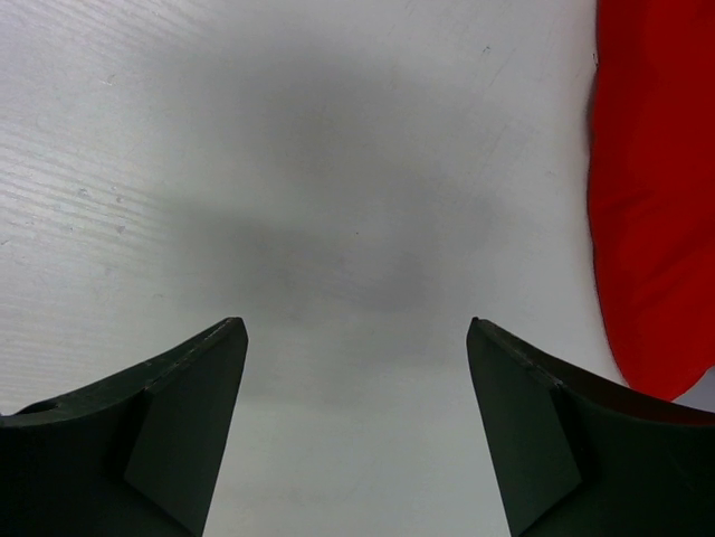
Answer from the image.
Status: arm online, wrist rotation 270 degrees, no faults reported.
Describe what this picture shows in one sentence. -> A robot gripper's two dark fingers are over a pale, lightly scuffed surface, with a piece of red cloth at the right edge.
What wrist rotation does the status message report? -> 270 degrees
Between the red cloth at (659,201) and pixel (352,519), what's closest to the camera? -> The red cloth at (659,201)
Tell me if pixel (594,172) is nearer to the camera than 9 cm. -> Nope
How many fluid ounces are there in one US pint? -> 16 fluid ounces
Please tell me the depth of pixel (697,227) as seen from the camera. -> Around 20 cm
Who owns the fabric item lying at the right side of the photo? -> Can't tell from the photo.
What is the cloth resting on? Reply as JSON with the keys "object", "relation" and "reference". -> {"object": "red cloth", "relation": "on", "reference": "pale surface"}
